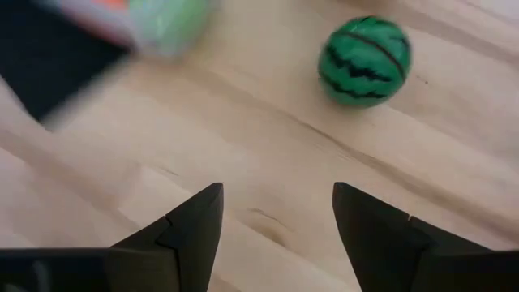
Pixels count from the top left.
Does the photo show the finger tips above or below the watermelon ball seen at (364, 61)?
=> Below
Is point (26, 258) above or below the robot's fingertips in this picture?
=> Below
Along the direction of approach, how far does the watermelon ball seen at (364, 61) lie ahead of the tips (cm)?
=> Approximately 6.6 cm
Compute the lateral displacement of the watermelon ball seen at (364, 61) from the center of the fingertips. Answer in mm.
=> 52 mm right
